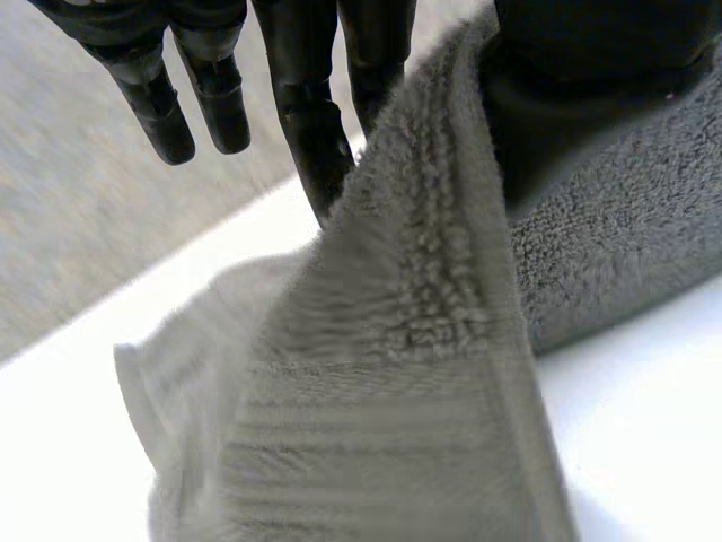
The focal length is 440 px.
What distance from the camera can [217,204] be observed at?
2.222 feet

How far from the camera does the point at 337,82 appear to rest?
73.7 centimetres

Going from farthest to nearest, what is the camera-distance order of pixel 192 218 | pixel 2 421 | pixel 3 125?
pixel 192 218
pixel 3 125
pixel 2 421

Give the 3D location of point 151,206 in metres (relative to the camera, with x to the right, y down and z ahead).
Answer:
(-0.300, -0.098, 0.629)

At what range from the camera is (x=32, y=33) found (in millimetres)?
525

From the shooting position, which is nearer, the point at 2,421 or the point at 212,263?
the point at 2,421

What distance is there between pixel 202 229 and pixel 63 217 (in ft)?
0.58

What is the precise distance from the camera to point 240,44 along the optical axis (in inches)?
25.53

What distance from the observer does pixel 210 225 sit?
67.6 centimetres

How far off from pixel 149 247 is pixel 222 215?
11.6cm

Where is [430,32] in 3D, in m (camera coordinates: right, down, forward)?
(0.126, -0.450, 0.815)

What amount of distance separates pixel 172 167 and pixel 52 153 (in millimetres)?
142

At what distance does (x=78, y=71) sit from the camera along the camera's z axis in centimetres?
55.5

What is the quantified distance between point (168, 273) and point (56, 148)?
20.8cm

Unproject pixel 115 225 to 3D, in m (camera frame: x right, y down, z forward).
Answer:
(-0.342, -0.069, 0.610)

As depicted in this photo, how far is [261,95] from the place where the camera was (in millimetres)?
679

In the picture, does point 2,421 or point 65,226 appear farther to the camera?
point 65,226

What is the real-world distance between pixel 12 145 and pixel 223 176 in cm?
25.6

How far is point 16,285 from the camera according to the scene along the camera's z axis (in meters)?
0.56

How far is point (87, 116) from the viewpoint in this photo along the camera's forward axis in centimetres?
56.9

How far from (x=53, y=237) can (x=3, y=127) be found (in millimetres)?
140

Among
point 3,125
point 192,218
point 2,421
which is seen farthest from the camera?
point 192,218
